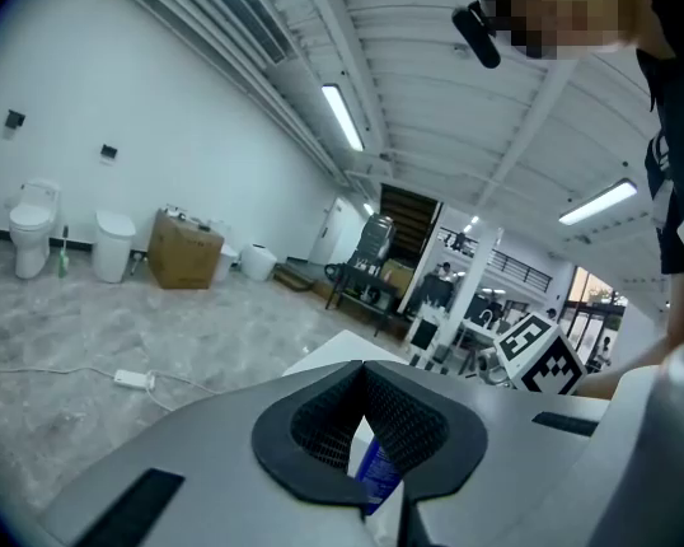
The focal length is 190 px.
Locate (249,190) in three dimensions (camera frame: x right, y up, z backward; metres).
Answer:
(-1.465, 1.295, -2.761)

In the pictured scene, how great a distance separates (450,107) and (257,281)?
350.8cm

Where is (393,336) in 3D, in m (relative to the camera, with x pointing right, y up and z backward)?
(0.875, -1.093, -3.163)

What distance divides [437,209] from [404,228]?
3.066 ft

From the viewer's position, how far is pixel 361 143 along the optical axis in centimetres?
237.4

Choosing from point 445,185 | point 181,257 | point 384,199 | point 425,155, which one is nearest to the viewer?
point 181,257

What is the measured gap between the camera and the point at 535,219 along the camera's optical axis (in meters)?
2.269

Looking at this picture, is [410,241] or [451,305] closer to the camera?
[451,305]

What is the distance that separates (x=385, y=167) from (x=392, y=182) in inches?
17.37

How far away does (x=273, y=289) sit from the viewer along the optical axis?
3074 mm

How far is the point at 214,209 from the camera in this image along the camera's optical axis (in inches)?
94.90

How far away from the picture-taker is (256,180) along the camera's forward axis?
2.776 meters

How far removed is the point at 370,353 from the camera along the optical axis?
1.089 meters

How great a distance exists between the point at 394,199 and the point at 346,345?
366.8 centimetres

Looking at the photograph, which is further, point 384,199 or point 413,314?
point 384,199

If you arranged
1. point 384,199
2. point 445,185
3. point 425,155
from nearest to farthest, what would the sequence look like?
point 425,155, point 445,185, point 384,199

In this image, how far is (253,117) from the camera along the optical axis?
86.00 inches

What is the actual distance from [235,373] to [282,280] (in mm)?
2464

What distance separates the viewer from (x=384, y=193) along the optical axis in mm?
3956

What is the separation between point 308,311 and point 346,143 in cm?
296.3

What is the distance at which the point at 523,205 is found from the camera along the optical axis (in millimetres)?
2200

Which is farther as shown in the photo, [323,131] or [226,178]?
[323,131]

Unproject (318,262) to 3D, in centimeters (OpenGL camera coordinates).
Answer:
(-66.2, 30.2, -539.6)
